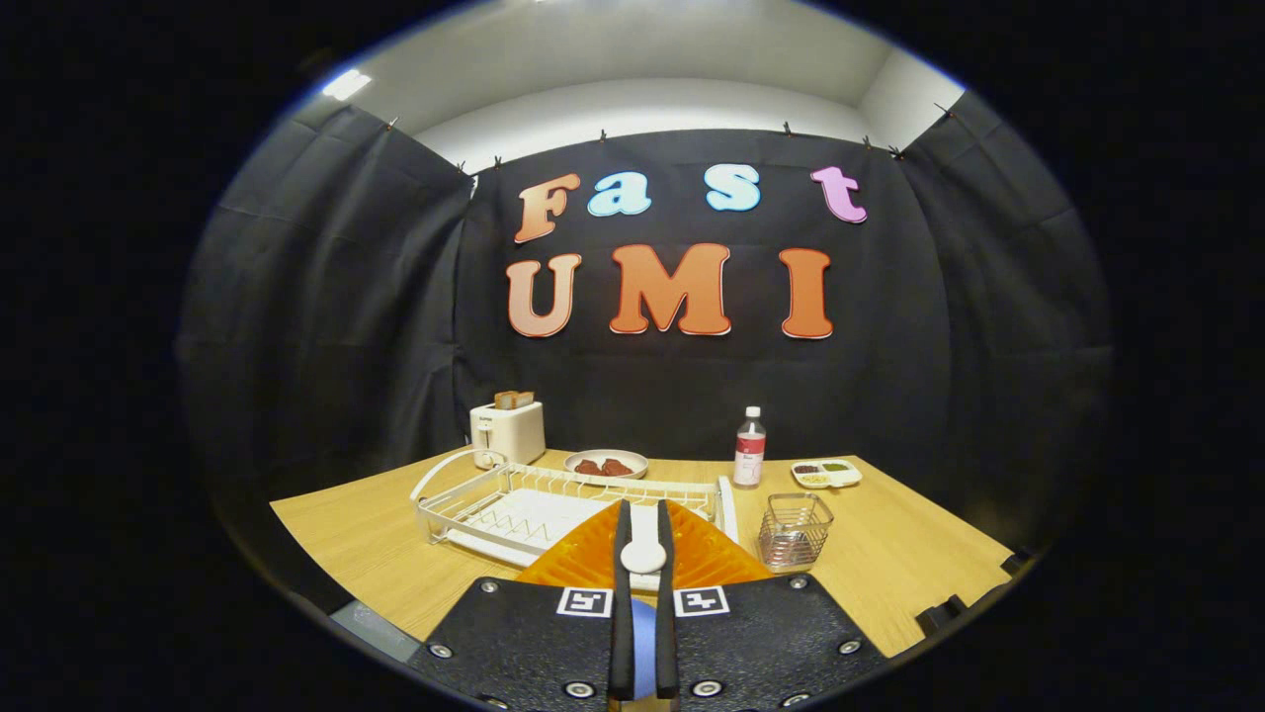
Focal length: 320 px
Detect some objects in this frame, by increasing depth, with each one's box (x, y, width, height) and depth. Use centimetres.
- wire mesh basket: [758, 493, 76, 81]; 30.6 cm
- white dish rack: [409, 449, 329, 141]; 46.3 cm
- clear plastic bottle: [732, 406, 34, 83]; 59.3 cm
- white toaster: [470, 401, 76, 68]; 67.4 cm
- black curtain: [457, 131, 494, 356]; 76.1 cm
- pink letter: [810, 166, 57, 57]; 76.2 cm
- orange letter: [780, 248, 52, 91]; 80.8 cm
- light blue letter: [704, 164, 57, 47]; 84.1 cm
- orange letter: [610, 243, 120, 92]; 86.3 cm
- light blue letter: [588, 172, 63, 45]; 92.4 cm
- orange letter: [514, 173, 66, 70]; 99.0 cm
- orange letter: [506, 254, 75, 83]; 100.1 cm

